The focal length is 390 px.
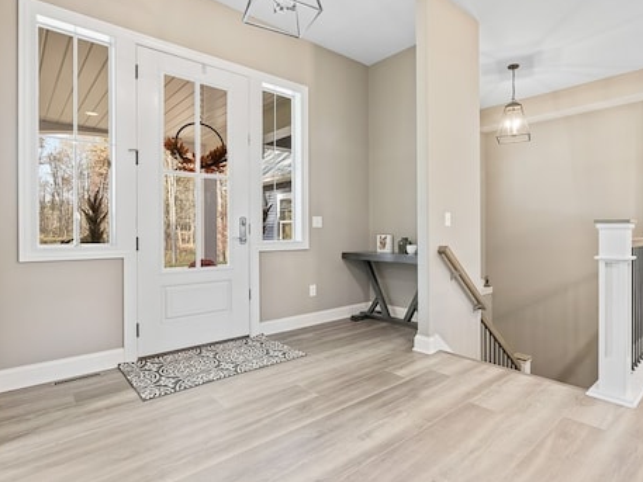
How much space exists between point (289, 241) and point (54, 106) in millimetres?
2061

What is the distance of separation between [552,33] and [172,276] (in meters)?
4.20

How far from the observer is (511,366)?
151 inches

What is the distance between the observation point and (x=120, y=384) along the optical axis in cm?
271

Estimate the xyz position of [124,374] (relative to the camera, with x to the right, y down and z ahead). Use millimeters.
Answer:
(-1309, 904, 2867)

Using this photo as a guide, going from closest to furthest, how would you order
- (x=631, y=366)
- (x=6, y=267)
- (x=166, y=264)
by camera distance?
(x=631, y=366), (x=6, y=267), (x=166, y=264)

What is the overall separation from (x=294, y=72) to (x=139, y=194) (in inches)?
75.1

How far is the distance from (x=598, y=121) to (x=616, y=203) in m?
1.15

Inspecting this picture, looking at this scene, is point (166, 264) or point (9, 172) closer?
point (9, 172)

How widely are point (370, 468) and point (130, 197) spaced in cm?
251

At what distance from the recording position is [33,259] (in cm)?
275

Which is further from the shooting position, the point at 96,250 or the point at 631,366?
the point at 96,250

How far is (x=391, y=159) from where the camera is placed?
4245 mm

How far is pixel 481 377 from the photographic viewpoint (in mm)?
2499

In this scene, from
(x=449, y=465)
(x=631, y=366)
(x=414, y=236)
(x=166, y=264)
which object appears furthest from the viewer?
(x=414, y=236)

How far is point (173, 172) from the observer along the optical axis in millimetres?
3316

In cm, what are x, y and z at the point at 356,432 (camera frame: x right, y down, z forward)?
(19, 94, 195)

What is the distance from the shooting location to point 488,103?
5.78 m

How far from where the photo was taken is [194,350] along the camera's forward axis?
3.32 metres

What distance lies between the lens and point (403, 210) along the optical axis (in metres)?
4.14

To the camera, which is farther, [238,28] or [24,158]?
[238,28]

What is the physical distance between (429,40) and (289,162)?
1.74 meters

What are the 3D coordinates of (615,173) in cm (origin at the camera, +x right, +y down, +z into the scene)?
(388, -89, 471)
